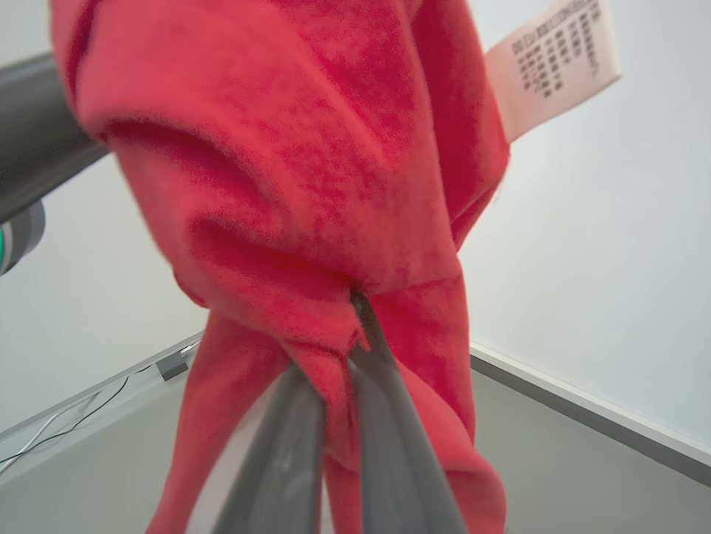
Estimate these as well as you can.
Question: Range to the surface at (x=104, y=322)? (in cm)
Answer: 68.6 cm

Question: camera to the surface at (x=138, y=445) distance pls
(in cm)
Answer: 63.0 cm

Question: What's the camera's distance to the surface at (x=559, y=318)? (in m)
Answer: 0.562 m

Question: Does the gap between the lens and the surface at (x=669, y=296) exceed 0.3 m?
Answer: Yes

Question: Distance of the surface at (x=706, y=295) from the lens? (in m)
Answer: 0.409 m

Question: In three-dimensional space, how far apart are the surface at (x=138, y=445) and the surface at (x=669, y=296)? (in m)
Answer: 0.875 m

